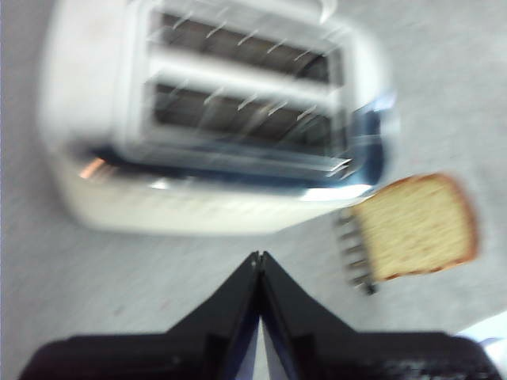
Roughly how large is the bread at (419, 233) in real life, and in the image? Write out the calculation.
True size ≈ 10.8 cm
Edges: (402, 179), (432, 271)
Size in pixels = √((432 − 402)² + (271 − 179)²) = 97 px
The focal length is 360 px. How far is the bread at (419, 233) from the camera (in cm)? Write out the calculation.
Depth = focal length × true size / size in pixels = 360 × 10.8 / 97 = 40.1 cm
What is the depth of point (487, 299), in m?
0.548
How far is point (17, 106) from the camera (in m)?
0.364
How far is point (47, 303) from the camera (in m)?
0.330
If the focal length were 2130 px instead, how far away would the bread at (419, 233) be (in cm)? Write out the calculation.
Depth = focal length × true size / size in pixels = 2130 × 10.8 / 97 = 237.2 cm
